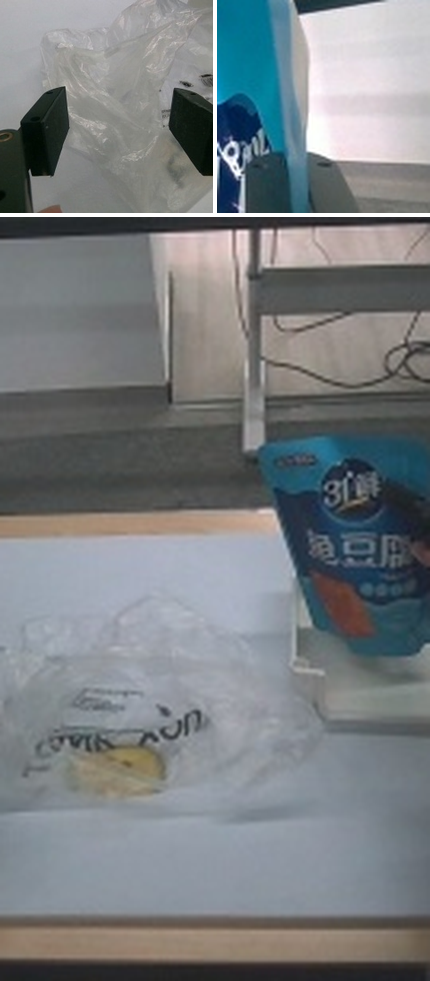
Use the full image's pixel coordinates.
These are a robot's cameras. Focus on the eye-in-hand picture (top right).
For this image, determine the depth of the pouch located at <224, 174>.
6.3 inches
For this image, determine the depth of the point at <302, 16>.
68.6 inches
For this image, determine the depth of the point at <424, 177>.
69.6 inches
For this image, determine the depth of the point at <411, 151>.
69.8 inches
For this image, determine the depth of the point at <233, 181>.
6.3 inches
For this image, determine the depth of the point at <394, 118>.
69.0 inches
From the pouch located at <224, 174>, how far is the point at <302, 16>?
63.8 inches
